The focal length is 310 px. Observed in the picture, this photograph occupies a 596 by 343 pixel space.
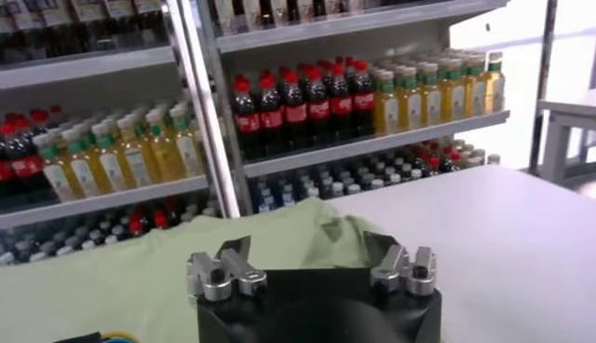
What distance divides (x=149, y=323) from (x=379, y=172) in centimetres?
94.1

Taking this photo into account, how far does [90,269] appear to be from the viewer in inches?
15.25

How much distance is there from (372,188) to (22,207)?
104.6 cm

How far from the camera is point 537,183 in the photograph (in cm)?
42.1

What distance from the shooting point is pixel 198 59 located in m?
0.718

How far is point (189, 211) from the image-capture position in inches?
41.58

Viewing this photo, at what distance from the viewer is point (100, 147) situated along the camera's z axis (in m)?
0.867

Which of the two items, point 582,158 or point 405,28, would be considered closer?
point 405,28

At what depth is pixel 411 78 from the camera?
93.3 centimetres

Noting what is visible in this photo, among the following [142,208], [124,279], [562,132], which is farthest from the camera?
[142,208]

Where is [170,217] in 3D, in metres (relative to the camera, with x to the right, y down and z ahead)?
(-0.426, 0.146, 0.994)

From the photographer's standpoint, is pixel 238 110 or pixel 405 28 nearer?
pixel 238 110

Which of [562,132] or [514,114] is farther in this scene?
[514,114]

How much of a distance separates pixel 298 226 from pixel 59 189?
828mm

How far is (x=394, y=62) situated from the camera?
3.670ft

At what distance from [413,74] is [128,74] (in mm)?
980

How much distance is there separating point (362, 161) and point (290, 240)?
2.909 ft

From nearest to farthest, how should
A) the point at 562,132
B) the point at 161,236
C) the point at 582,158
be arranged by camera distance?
1. the point at 161,236
2. the point at 562,132
3. the point at 582,158

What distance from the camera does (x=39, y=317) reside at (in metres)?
0.318

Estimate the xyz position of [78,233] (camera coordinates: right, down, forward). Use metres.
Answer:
(-0.756, 0.206, 1.026)

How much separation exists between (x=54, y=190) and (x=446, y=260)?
1041mm

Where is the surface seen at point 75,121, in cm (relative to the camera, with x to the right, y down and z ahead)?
(-72.2, -16.3, 96.8)

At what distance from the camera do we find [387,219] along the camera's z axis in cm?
39.2
